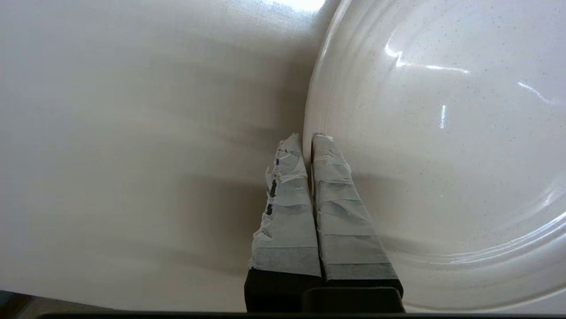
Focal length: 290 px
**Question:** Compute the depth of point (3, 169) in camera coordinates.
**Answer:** ~15.6 cm

